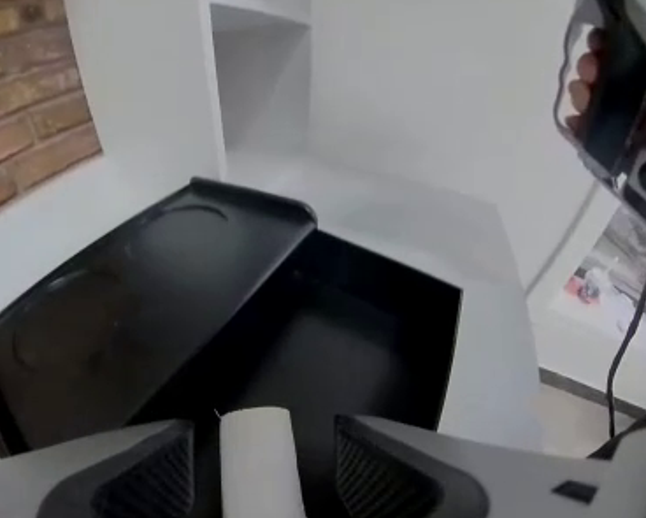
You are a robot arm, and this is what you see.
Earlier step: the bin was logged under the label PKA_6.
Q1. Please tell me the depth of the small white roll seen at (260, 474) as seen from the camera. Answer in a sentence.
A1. The estimated depth of the small white roll seen at (260, 474) from the camera is 4.1 inches.

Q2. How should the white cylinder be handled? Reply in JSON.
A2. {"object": "white cylinder", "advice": "Close the jaws gently around its sides and avoid squeezing hard enough to dent it."}

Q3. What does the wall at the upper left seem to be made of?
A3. It seems to be made of brown bricks.

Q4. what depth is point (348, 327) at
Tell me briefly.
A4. Along the camera's viewing axis, point (348, 327) is 9.2 inches out.

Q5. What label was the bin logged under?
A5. The bin was logged under the label PKA_6.

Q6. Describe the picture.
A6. Gripper jaws are on either side of a white cylinder over a black open container with a black tray-like panel beside it, on a white surface, while a hand holds a device at the upper right.

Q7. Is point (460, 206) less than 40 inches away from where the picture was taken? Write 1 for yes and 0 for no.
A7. 1

